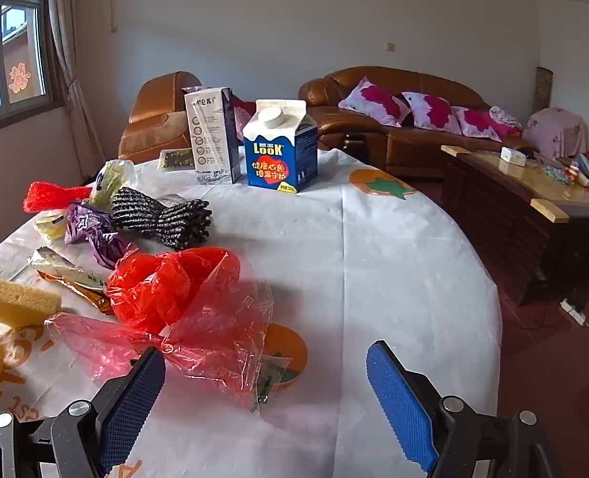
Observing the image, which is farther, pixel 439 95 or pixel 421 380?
pixel 439 95

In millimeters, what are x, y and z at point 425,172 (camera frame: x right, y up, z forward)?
(975, 505, 2001)

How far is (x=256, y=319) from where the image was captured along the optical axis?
146 millimetres

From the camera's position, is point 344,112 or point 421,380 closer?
point 421,380

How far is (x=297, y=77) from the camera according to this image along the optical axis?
2.44 metres

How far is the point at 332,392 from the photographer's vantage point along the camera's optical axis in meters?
0.13

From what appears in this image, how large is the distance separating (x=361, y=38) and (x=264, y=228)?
2.89m

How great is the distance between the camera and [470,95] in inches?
95.14

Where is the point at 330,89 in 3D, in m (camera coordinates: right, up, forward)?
(0.326, 1.254, 2.247)

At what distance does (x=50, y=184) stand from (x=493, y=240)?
1.52m

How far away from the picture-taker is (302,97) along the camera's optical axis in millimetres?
2412

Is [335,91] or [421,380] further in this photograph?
[335,91]

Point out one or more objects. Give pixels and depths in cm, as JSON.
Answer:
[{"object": "red plastic bag", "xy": [176, 300], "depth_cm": 13.5}, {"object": "white carton", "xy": [214, 135], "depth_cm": 36.0}, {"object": "blue milk carton", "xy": [281, 147], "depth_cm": 33.7}]

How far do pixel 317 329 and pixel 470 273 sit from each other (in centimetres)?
13.8

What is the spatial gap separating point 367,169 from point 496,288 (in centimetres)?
24.8

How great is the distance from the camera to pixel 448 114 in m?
2.15

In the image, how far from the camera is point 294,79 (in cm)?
244.7

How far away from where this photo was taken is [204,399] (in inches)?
4.96
